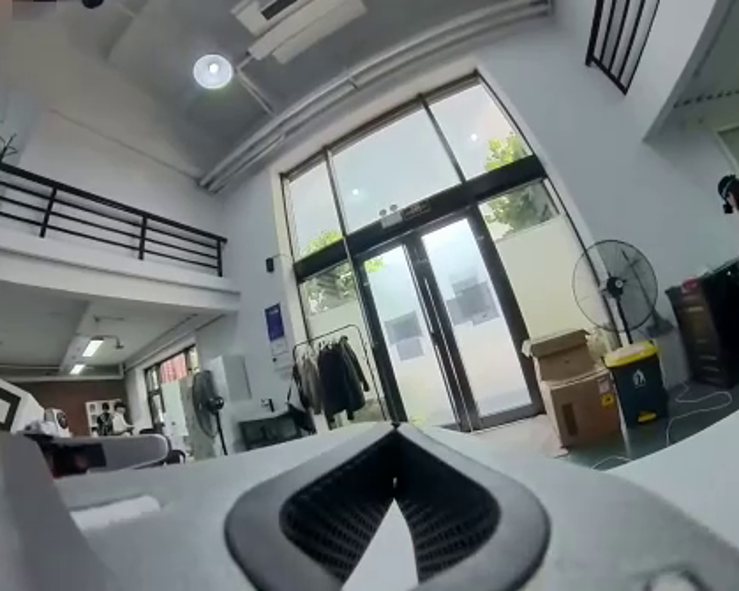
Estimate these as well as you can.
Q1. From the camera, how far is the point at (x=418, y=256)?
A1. The z-distance from the camera to the point at (x=418, y=256) is 2.97 m.

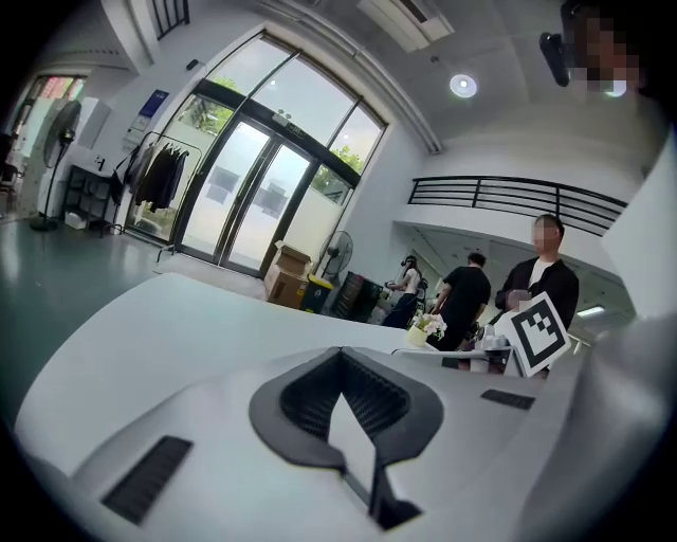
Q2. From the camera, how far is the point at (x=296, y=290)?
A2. The z-distance from the camera to the point at (x=296, y=290) is 2.18 m.

